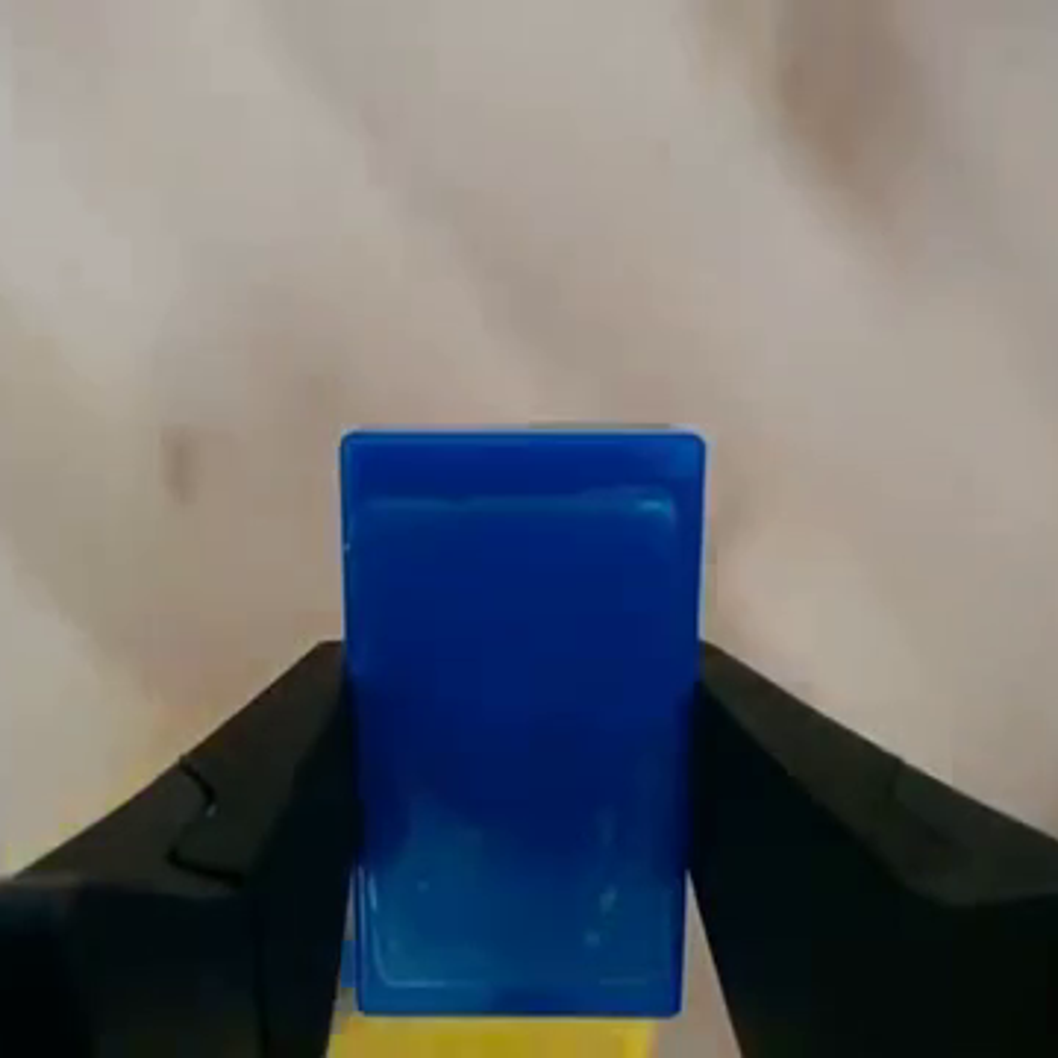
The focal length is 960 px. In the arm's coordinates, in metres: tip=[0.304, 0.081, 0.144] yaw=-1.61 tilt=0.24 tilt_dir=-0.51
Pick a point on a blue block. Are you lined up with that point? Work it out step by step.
Blue block: at (521, 706)
Going straight down, the gripper lands at: (522, 683)
Offset right in the picture ≈ -0.004 m
Offset up in the picture ≈ 0.004 m
Picture right, in the arm's axes = (cos(yaw), sin(yaw)) = (cos(-1.61), sin(-1.61)) = (-0.039, -0.999)
Picture up, in the arm's axes = (-sin(yaw), cos(yaw)) = (0.999, -0.039)
Move = offset right * picture right + offset up * picture up = -0.004 * (-0.039, -0.999) + 0.004 * (0.999, -0.039) = (0.004, 0.004) m
Goal = tip + move = (0.304, 0.081) + (0.004, 0.004) = (0.308, 0.085) m
Length of the move = sqrt(0.004^2 + 0.004^2) = 0.006 m
Lined up (within 0.02 m)? 0.006 < 0.02, so yes
